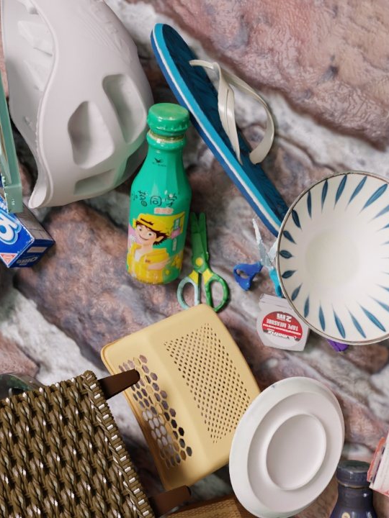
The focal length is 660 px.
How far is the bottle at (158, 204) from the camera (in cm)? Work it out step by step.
Opposite edges: (173, 103), (150, 284)
Real size across the view ≈ 20.5 cm
Size in pixels = √((173 − 150)² + (284 − 103)²) = 182 px
Distance = focal length × real size ÷ size in pixels = 660 × 20.5 ÷ 182 = 74.3 cm
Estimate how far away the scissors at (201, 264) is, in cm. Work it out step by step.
Opposite edges: (204, 213), (196, 305)
Real size across the view ≈ 11.3 cm
Size in pixels = √((204 − 196)² + (305 − 213)²) = 92 px
Distance = focal length × real size ÷ size in pixels = 660 × 11.3 ÷ 92 = 81.1 cm
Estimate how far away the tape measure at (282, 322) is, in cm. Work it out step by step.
Opposite edges: (283, 298), (283, 349)
Real size across the view ≈ 5.9 cm
Size in pixels = 349 − 298 = 51 px
Distance = focal length × real size ÷ size in pixels = 660 × 5.9 ÷ 51 = 76.4 cm
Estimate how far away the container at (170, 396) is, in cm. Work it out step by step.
Opposite edges: (151, 324), (221, 468)
Real size across the view ≈ 18.4 cm
Size in pixels = √((221 − 151)² + (468 − 324)²) = 160 px
Distance = focal length × real size ÷ size in pixels = 660 × 18.4 ÷ 160 = 75.9 cm
